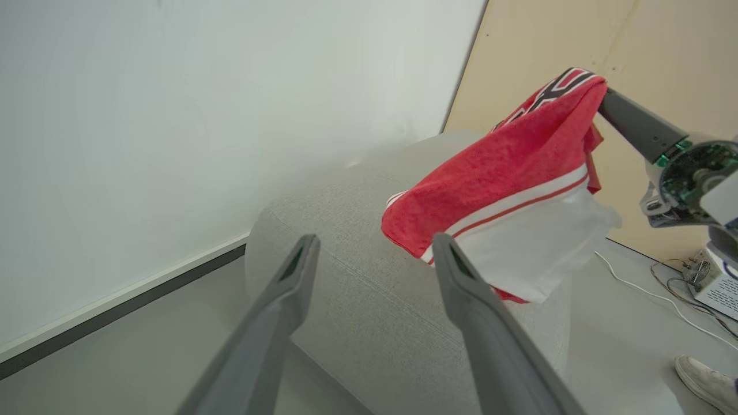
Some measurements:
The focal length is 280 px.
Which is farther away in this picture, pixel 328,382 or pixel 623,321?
pixel 623,321

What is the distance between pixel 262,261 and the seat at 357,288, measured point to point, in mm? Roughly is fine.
197 mm

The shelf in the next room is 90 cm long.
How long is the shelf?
The shelf is 90 cm long.

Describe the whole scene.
A red and white cloth is held up by a dark gripper on the right, above a rounded light-grey padded seat. Two dark gripper fingers reach in from the bottom edge. Behind are a white wall and a light wood-coloured panel, with cables and part of a shoe on the grey floor at the right.

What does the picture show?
A robot gripper holds a red and white cloth over a light-grey padded seat beside a white wall.

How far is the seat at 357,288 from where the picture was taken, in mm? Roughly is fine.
415 mm

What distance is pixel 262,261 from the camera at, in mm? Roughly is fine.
505 mm

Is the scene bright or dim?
Bright

